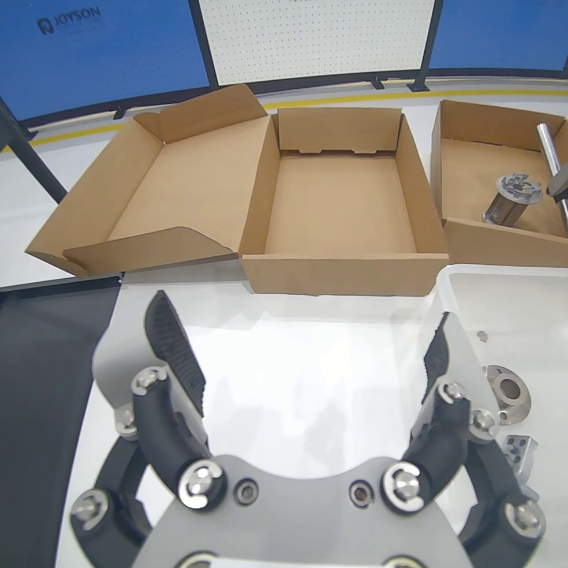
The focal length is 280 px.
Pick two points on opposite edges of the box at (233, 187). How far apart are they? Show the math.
Physical size ~ 45.7 cm
Edges: (84, 174), (433, 205)
Apparent size = sqrt((433 - 84)**2 + (205 - 174)**2) = 350 px
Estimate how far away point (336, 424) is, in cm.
25.6
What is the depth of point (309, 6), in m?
1.377
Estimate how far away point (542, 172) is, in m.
0.427
